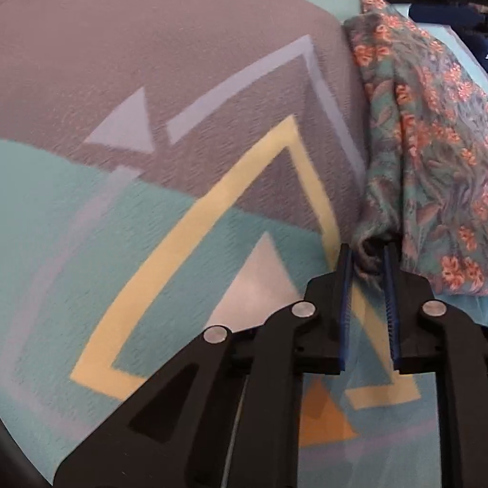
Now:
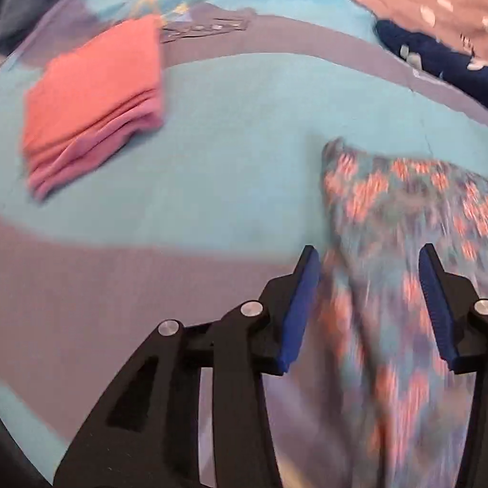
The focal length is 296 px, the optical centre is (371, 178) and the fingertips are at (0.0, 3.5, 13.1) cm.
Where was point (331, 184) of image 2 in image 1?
[369, 1]
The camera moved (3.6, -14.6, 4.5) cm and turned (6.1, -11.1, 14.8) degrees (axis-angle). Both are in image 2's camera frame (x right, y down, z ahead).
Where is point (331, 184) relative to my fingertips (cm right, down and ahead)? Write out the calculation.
Match in image 1: (369, 1)
Lens distortion: too large to triangulate
Depth ≈ 21.6 cm
Right of the camera = (x - centre x) × depth / focal length = (331 - 371) × 21.6 / 296 = -2.9 cm
Down from the camera = (y - centre y) × depth / focal length = (184 - 178) × 21.6 / 296 = 0.4 cm
Offset = (right, down, depth) - fingertips = (-2.9, 0.4, 21.6) - (0.0, 3.5, 13.1) = (-2.9, -3.1, 8.5) cm
Between the fingers? no
